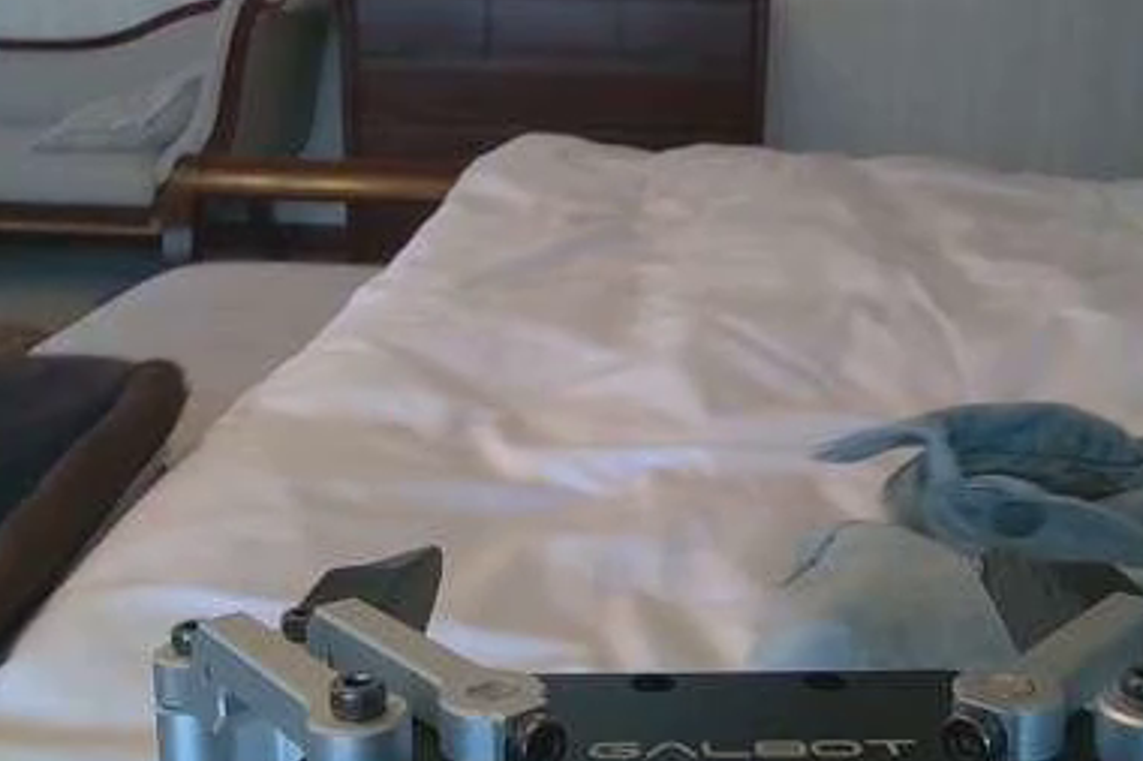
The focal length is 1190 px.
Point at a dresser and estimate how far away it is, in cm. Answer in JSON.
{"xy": [455, 58], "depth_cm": 319.7}
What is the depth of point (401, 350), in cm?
74.1
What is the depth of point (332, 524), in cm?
49.7
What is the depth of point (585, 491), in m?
0.596
